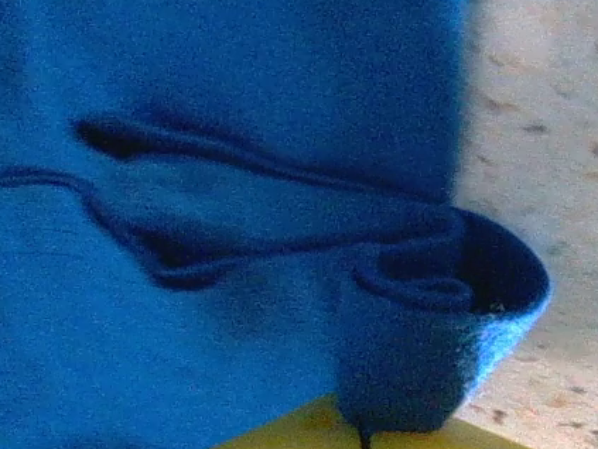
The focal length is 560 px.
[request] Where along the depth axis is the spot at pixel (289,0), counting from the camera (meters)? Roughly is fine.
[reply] The depth is 0.08 meters.
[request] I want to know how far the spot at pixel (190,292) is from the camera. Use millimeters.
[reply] I'd say 114 millimeters.
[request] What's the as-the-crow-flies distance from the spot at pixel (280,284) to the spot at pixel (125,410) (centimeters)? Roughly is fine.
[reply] They're about 7 centimeters apart.
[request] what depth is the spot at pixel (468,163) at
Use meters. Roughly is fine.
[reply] Its depth is about 0.08 meters.
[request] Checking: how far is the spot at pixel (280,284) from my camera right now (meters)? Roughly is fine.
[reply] Its depth is about 0.11 meters.
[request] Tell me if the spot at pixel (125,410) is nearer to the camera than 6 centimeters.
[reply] no
